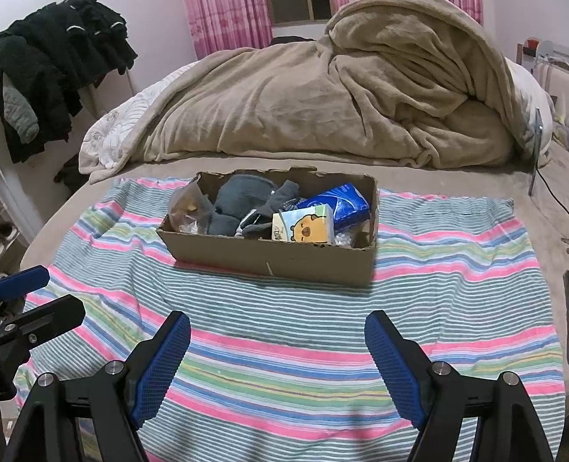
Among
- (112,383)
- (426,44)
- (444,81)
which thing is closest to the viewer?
(112,383)

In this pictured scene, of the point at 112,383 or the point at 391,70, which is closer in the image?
the point at 112,383

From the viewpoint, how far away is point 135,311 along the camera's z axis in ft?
0.938

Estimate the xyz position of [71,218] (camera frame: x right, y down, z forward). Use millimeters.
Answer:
(-551, -38, 531)

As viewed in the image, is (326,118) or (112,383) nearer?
(112,383)

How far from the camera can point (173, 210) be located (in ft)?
0.998

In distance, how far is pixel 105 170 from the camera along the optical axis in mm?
660

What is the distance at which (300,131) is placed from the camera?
0.530 meters

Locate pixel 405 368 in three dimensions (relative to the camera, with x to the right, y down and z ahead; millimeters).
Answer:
(41, 46, 75)

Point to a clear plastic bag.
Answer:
[188,211]

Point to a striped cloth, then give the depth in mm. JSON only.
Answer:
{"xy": [282, 347], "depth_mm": 254}

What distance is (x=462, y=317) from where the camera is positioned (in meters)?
0.238

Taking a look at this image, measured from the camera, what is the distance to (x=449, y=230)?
0.333 meters

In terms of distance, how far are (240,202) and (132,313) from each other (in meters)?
0.198

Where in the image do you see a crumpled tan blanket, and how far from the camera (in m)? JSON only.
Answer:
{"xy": [347, 100], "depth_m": 0.491}

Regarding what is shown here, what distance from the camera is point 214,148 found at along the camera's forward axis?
0.611 m

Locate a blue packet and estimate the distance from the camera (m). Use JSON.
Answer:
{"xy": [342, 204], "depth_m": 0.293}

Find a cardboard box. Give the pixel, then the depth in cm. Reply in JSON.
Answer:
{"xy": [273, 261], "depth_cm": 28.2}

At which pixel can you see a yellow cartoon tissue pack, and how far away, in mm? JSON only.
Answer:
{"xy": [305, 226], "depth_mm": 262}

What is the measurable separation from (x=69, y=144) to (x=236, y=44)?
6.426ft

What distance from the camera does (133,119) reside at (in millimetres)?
656

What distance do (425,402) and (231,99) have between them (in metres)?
0.628

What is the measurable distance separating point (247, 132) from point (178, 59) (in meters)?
2.552
